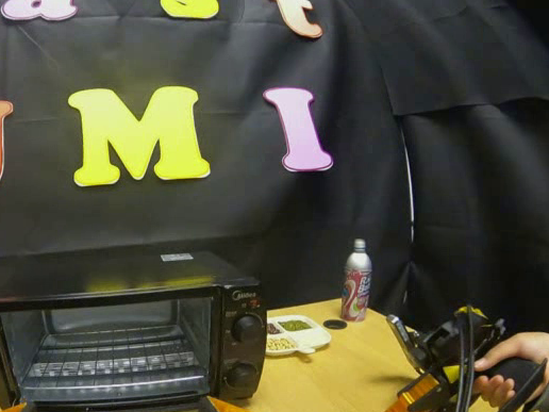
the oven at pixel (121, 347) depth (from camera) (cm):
43.1
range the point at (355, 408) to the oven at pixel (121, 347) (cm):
36.3
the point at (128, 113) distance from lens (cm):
75.5
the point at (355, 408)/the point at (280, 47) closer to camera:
point at (355, 408)
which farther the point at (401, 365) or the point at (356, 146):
point at (356, 146)
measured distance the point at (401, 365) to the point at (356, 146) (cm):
73.9
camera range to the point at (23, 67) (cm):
63.1
